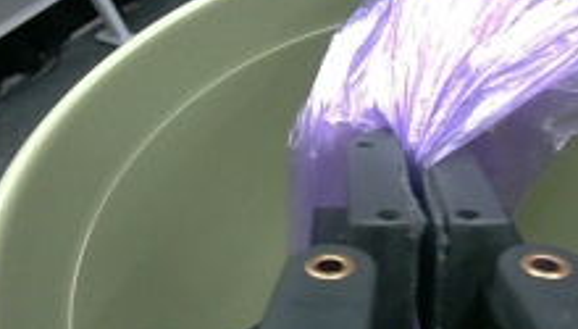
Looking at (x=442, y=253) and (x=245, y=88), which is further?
(x=245, y=88)

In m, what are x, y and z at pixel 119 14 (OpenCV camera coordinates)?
(-0.605, -0.543, 2.161)

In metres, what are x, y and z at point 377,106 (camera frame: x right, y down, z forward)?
(0.016, -0.011, 0.104)

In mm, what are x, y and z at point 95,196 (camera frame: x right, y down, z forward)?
(-63, 11, 198)

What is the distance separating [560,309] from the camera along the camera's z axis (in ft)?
0.195

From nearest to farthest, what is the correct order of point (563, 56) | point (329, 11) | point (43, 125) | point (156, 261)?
point (563, 56)
point (43, 125)
point (156, 261)
point (329, 11)

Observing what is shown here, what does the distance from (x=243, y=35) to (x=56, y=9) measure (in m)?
2.139

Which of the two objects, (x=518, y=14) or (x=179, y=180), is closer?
(x=518, y=14)

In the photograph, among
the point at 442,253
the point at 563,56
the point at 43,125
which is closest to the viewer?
the point at 442,253

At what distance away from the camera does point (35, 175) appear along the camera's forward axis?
18.0cm

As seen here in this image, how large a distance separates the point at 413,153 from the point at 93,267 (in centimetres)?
12.6

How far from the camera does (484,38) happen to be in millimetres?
105

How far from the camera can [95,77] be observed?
204 millimetres

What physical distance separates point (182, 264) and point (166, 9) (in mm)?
2092

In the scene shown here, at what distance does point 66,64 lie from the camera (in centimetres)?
212.9

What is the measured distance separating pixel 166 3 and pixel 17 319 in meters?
2.187

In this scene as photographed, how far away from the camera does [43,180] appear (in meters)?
0.181

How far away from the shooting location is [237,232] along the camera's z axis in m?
0.244

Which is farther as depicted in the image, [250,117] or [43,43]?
[43,43]

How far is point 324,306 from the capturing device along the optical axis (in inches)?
2.56

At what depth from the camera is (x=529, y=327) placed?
0.059m

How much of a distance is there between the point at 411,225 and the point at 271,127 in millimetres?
175

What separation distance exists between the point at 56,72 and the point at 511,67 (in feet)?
7.205
